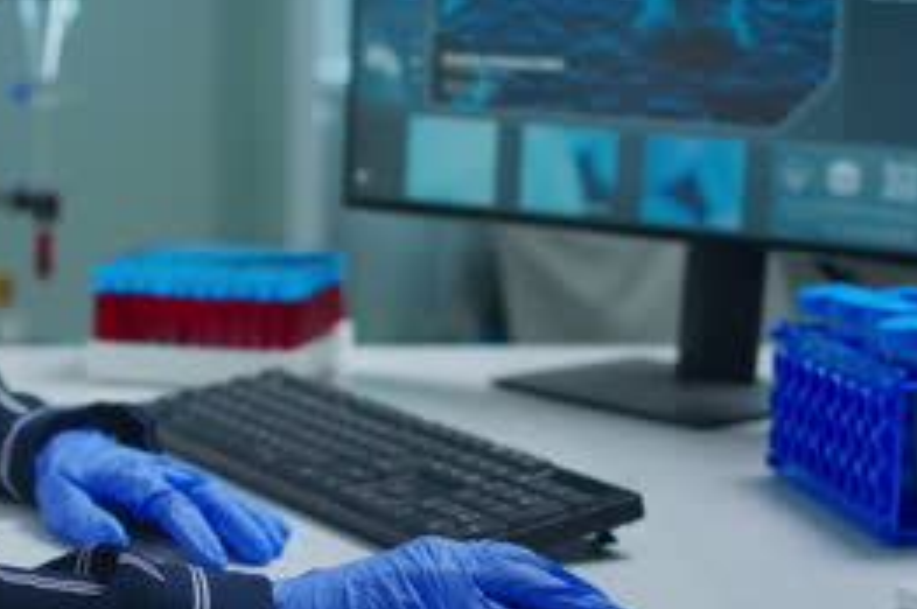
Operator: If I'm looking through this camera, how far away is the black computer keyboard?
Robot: The estimated depth of the black computer keyboard from the camera is 181 centimeters.
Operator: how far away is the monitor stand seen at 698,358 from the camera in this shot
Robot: The monitor stand seen at 698,358 appears at a camera distance of 218 centimeters.
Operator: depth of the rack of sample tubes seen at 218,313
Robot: The image puts the rack of sample tubes seen at 218,313 at a depth of 216 centimeters.
